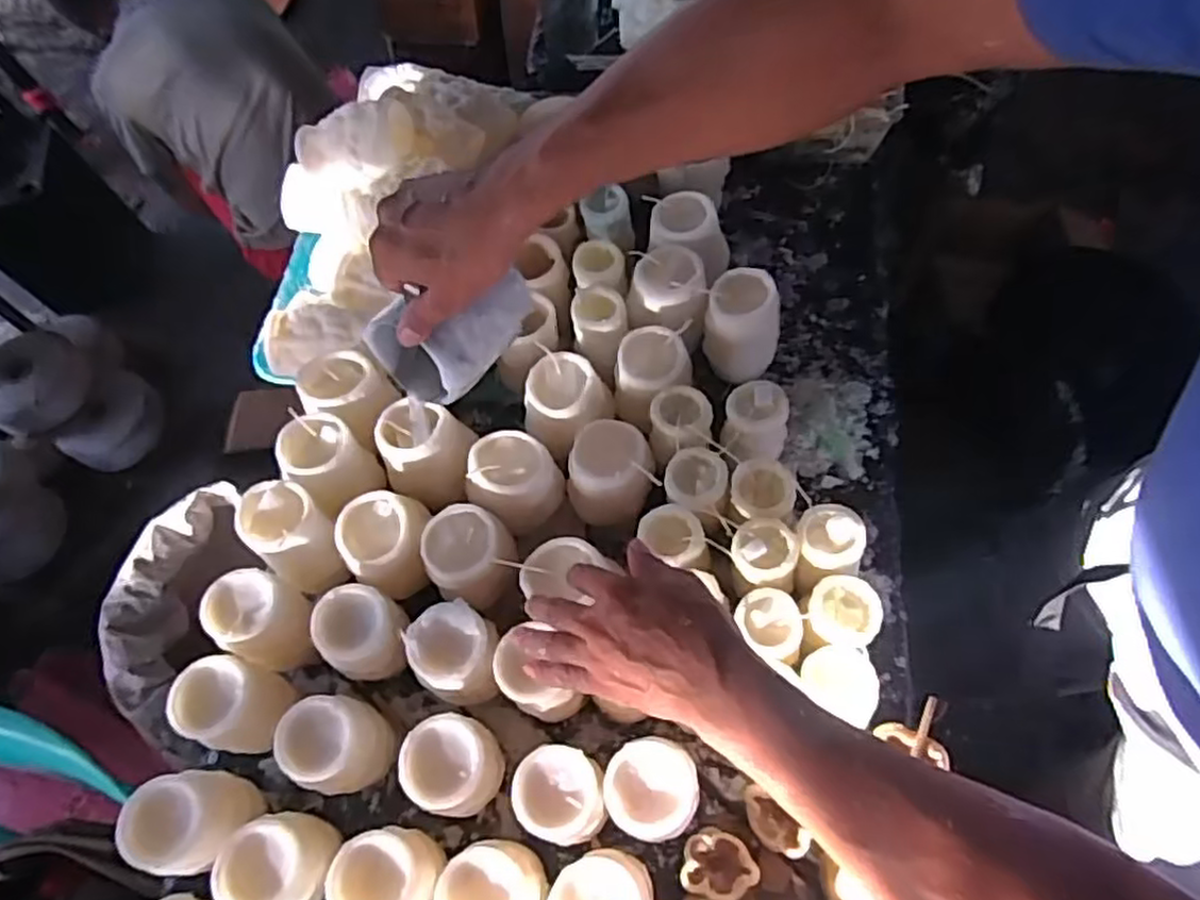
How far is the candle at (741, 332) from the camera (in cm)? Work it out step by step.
Opposite edges: (747, 267), (737, 384)
Physical span ≈ 11.2 cm
Span in pixels = √((747 - 737)² + (384 - 267)²) = 117 px
Focal length ≈ 730 px
Depth = focal length · physical span / span in pixels = 730 · 11.2 / 117 = 69.9 cm
